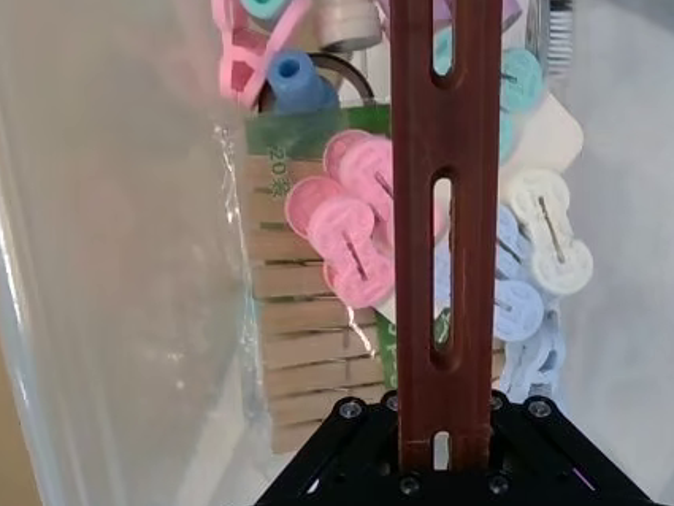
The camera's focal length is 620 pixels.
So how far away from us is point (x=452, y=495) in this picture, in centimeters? roughly 11.8 centimeters
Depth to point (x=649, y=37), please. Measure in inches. roughly 13.7 inches
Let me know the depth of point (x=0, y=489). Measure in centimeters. roughly 48.2 centimeters
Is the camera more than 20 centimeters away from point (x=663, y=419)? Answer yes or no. yes
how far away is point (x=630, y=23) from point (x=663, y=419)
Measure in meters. roughly 0.247 meters
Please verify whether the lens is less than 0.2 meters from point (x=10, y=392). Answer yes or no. no
